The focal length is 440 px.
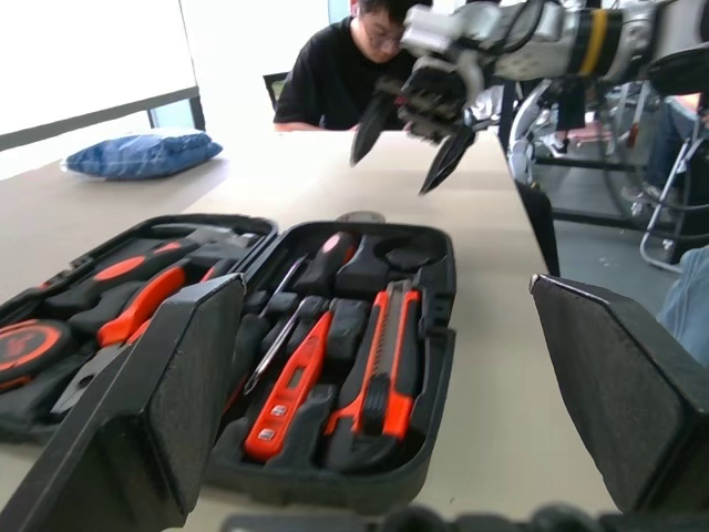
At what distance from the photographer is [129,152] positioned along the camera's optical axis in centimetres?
61.5

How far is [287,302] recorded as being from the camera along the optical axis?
284 mm

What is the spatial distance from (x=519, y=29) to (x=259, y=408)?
1.088 feet

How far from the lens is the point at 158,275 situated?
12.18 inches

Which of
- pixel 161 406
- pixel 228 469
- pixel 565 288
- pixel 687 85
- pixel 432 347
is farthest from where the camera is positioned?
pixel 687 85

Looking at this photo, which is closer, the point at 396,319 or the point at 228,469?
the point at 228,469

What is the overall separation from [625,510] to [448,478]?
0.136 meters

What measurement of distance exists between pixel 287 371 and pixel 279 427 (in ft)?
0.114

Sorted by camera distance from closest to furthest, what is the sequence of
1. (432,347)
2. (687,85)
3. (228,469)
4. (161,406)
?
1. (161,406)
2. (228,469)
3. (432,347)
4. (687,85)

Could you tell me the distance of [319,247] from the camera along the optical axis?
37.4cm

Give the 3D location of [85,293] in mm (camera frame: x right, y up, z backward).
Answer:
(-183, -17, -296)

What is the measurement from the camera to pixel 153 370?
0.063m

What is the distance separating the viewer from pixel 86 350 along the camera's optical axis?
0.828ft

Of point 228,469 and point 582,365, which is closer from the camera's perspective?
point 582,365

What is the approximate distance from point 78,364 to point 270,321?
10.8cm

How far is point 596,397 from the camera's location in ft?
0.249

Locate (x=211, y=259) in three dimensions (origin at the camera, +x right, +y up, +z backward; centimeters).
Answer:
(-11.1, 0.6, -33.9)

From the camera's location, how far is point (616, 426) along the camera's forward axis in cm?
7.1

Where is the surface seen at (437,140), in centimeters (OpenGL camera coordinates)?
(7.1, 10.9, -37.5)

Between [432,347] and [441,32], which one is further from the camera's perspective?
[441,32]

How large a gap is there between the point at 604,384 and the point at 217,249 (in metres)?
0.323

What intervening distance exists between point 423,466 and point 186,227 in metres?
0.309

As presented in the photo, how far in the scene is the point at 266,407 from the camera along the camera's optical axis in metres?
0.206
